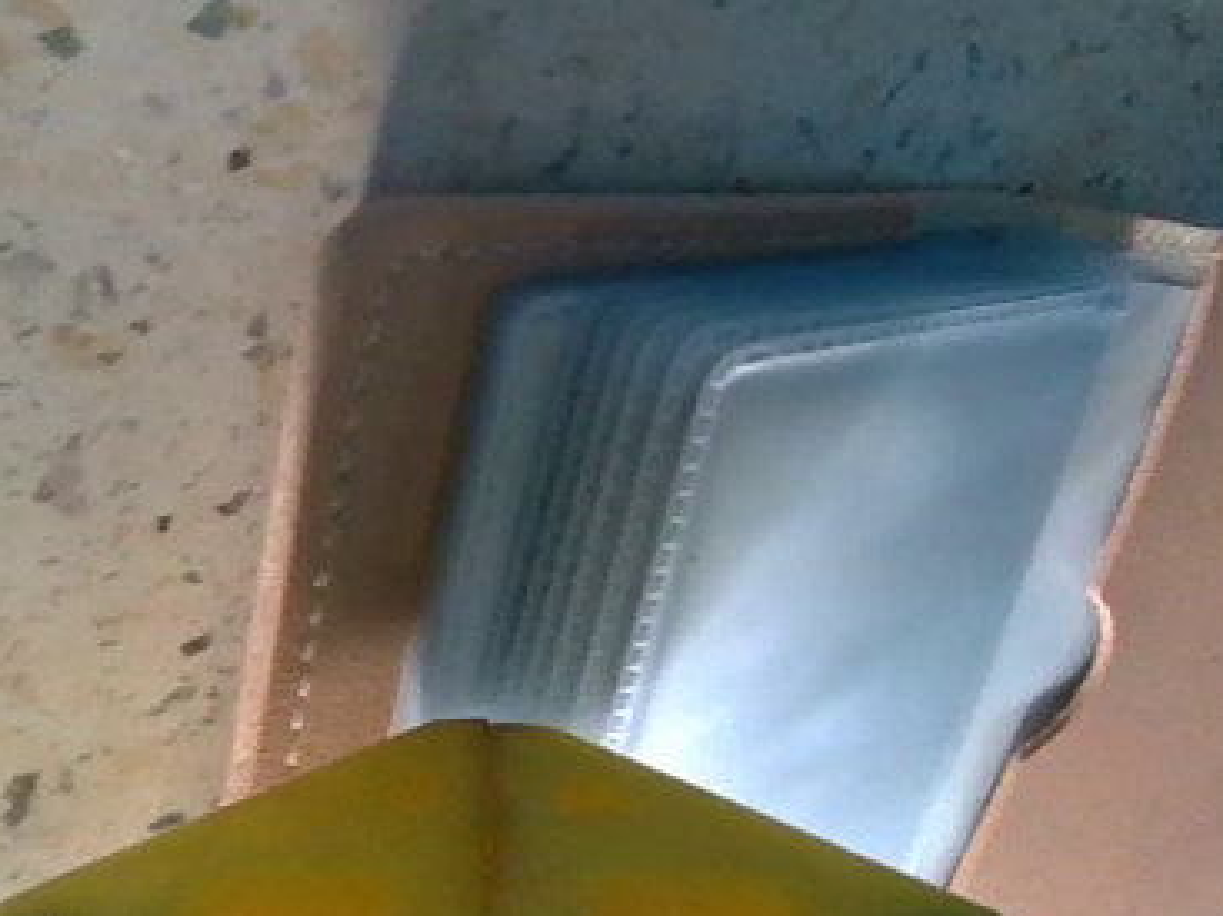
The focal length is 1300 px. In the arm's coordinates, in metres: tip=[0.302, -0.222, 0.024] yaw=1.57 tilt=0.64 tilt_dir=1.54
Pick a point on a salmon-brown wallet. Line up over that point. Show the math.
Salmon-brown wallet: pixel (354, 491)
Going straight down, the gripper lands at: (382, 681)
Gap right in the image ≈ -0.004 m
Gap up in the image ≈ 0.023 m
Image right, in the arm's axes = (cos(yaw), sin(yaw)) = (cos(1.57), sin(1.57)) = (0.001, 1.000)
Image up, in the arm's axes = (-sin(yaw), cos(yaw)) = (-1.000, 0.001)
Move = gap right · image right + gap up · image up = -0.004 · (0.001, 1.000) + 0.023 · (-1.000, 0.001) = (-0.023, -0.004) m
Target = tip + move = (0.302, -0.222) + (-0.023, -0.004) = (0.279, -0.226) m
Length of the move = √((-0.023)² + (-0.004)²) = 0.023 m
Lined up to begin with (within 0.02 m)? 0.023 ≥ 0.02, so no
